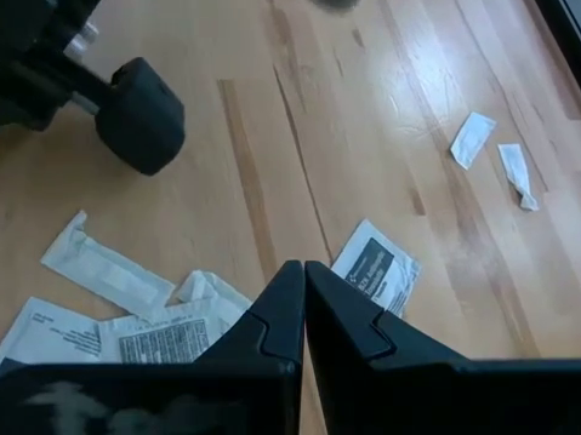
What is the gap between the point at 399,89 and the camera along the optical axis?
0.317 metres

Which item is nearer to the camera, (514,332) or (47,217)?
(47,217)

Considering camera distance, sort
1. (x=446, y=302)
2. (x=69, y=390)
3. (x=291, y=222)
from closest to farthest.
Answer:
1. (x=69, y=390)
2. (x=291, y=222)
3. (x=446, y=302)

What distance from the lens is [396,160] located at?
28.9cm

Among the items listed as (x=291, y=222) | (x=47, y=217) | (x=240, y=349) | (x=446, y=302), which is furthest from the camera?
(x=446, y=302)

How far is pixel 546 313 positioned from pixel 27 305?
33.2 centimetres

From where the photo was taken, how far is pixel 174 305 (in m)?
0.196

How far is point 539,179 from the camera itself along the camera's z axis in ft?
1.138

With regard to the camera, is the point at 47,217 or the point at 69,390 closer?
the point at 69,390

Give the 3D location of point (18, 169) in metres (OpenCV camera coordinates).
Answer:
(-0.134, -0.024, 0.189)

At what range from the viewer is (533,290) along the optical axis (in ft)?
0.980

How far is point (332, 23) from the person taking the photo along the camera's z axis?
31.3 cm

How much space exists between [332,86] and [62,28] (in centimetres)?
18.4

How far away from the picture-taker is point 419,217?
0.917ft

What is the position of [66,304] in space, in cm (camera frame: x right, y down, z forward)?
(-10.4, 4.0, 17.8)

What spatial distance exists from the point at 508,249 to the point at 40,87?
0.315 m

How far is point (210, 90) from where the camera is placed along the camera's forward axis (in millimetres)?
248

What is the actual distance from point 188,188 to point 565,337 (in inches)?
11.40

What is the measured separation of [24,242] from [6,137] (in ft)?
0.185

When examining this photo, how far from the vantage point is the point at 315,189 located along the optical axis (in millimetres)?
254

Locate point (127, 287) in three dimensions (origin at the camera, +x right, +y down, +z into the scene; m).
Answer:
(-0.079, 0.034, 0.190)

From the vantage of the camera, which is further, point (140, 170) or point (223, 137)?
point (223, 137)

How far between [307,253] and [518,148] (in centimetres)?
23.5
